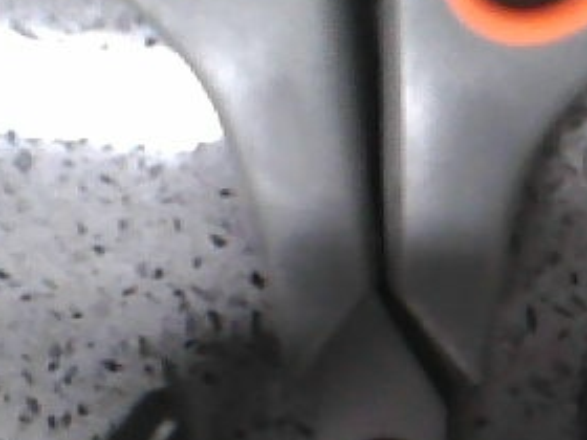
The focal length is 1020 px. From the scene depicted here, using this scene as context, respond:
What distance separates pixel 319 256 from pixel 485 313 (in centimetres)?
1.9

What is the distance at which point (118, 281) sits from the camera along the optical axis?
125 millimetres

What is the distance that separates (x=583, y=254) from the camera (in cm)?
11.8

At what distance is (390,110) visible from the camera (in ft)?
0.346

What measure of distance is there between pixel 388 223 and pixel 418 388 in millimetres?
20

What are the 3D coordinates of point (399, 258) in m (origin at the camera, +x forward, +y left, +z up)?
(0.111, -0.011, -0.004)

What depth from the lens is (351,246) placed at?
111 millimetres

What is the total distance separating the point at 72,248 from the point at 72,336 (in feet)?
0.037

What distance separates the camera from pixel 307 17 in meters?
0.103

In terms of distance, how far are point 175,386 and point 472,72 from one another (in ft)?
0.180

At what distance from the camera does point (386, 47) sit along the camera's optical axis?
104 mm

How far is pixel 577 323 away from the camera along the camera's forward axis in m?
0.120

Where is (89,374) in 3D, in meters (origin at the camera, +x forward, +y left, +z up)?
(0.129, 0.025, -0.019)

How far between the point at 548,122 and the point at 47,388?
69mm

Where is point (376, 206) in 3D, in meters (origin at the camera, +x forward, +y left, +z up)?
(0.111, -0.009, 0.001)

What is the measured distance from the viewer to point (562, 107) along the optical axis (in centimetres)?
10.3

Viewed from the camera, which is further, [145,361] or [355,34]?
[145,361]

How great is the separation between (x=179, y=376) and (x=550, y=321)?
0.046 meters

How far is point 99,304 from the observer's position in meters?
0.126
